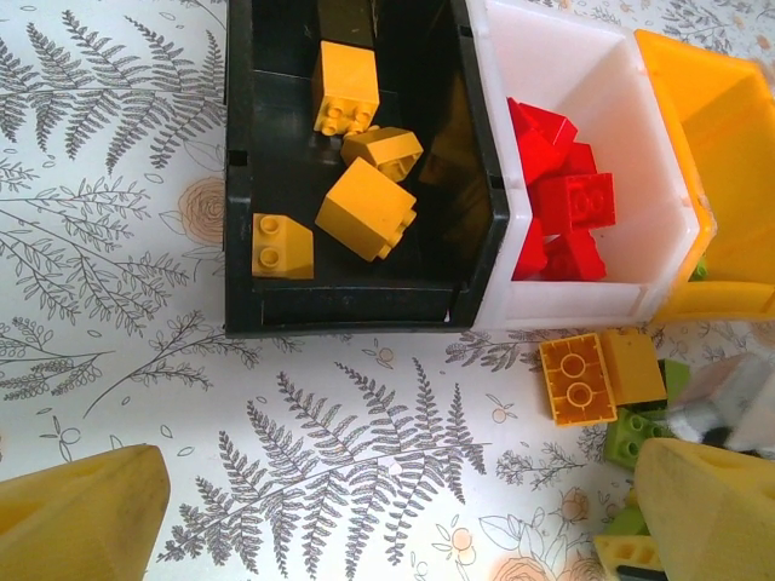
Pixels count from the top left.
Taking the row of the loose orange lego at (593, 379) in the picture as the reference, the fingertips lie below it.
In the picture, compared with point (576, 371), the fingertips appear lower.
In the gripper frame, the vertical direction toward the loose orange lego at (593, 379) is down.
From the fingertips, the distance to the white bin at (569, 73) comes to 303 mm.
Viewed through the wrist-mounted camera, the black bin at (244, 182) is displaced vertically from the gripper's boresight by 33 mm up.
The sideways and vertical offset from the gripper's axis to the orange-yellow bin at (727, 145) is 247 mm to the right and 18 mm up.
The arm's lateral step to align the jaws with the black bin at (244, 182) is 56 mm to the left.
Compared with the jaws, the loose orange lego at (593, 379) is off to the right.
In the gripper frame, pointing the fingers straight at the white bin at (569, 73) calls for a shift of 115 mm to the right and 67 mm up.
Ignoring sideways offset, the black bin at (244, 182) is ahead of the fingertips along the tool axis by 103 mm.
